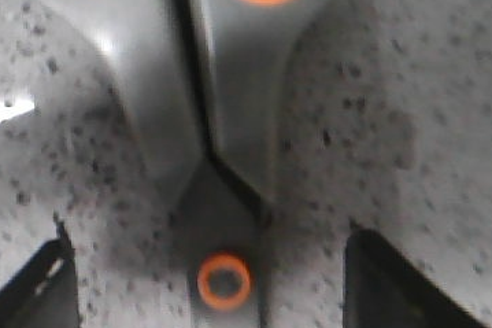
(1) Sideways move to line up with the scissors near column 198, row 58, please.
Solution: 3 millimeters to the left
(2) At what distance from the camera does the scissors near column 198, row 58 appear?
Solution: 123 millimeters
(3) Which one, up or down in the camera frame, makes the tool point straight at the scissors near column 198, row 58?
Solution: up
